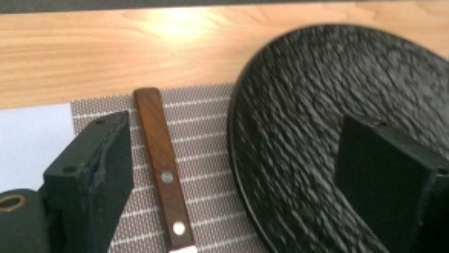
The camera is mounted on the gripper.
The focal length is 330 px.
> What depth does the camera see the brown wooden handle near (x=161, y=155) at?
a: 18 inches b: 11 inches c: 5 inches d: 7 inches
d
